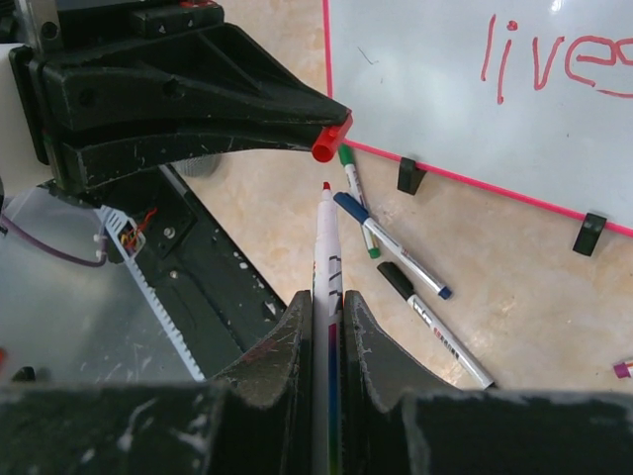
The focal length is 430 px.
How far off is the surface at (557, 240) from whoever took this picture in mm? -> 320
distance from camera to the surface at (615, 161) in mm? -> 264
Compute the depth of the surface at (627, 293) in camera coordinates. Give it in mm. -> 288
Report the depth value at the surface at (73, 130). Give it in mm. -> 168
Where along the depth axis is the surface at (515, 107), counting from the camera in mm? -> 290
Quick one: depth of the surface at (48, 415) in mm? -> 34
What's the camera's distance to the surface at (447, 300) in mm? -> 354
